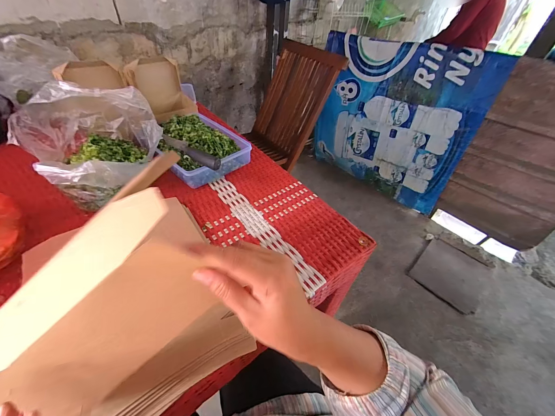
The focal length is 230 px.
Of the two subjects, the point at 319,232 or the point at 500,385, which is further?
the point at 500,385

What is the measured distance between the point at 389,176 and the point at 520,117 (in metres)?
0.688

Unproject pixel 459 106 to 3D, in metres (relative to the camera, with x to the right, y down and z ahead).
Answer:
(0.870, -0.486, 1.117)

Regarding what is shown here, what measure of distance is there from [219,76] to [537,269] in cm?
253.2

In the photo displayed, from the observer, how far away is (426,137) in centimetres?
129.5

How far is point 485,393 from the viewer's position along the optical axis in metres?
0.939

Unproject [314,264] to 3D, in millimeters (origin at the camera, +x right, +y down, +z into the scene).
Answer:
(67, 102, 423)

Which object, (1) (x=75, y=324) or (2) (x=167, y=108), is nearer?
(1) (x=75, y=324)

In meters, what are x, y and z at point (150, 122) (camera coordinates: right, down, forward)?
(-0.281, -0.191, 0.520)

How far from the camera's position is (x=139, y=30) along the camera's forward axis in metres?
1.030

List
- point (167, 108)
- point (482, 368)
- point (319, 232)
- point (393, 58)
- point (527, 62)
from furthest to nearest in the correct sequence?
point (393, 58) > point (482, 368) > point (527, 62) > point (167, 108) > point (319, 232)

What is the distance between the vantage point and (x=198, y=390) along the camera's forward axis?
295mm

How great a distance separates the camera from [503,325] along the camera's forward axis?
1134mm

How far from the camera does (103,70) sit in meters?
0.553

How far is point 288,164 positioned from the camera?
1.262 meters

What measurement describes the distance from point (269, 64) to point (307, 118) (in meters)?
0.540

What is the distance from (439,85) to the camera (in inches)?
44.99

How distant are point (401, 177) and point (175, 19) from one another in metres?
1.527

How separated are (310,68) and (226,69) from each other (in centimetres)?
53.9

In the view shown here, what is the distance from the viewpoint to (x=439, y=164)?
1318 millimetres

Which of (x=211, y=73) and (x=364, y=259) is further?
(x=211, y=73)

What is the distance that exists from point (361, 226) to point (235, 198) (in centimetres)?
108.6

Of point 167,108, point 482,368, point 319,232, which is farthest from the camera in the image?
point 482,368
